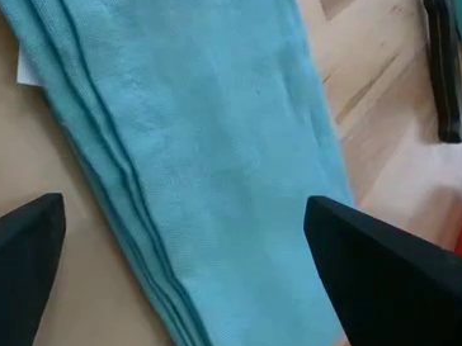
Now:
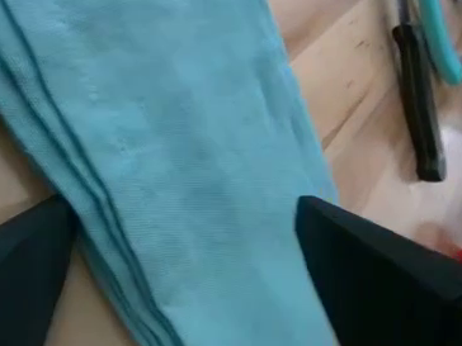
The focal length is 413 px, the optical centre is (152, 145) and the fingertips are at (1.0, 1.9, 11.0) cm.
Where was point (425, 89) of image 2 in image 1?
[452, 54]
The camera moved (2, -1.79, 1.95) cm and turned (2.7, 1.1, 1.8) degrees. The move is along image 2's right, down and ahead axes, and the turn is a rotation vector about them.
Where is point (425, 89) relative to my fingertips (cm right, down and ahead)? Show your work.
In image 1: (452, 54)
Lens distortion: small
With the camera's turn undone = (452, 54) rotated by (-2.7, -1.1, -1.8) degrees = (435, 66)
Shift in y = 66 - 89 = -23 px
Pixels from centre = 66 - 145 = -79 px
Depth = (focal length * move down - pixels from centre * move ahead) / shift = (413 * (-1.79) - (-79) * 1.95) / (-23) = (-739.27 - (-154.05)) / (-23) = -585.22 / (-23) = 25.4 cm
Right of the camera: about 17.0 cm
Down from the camera: about -3.5 cm
From the fingertips = (right, down, depth) - fingertips = (17.0, -3.5, 25.4) - (1.0, 1.9, 11.0) = (16.0, -5.4, 14.4) cm
Between the fingers? no
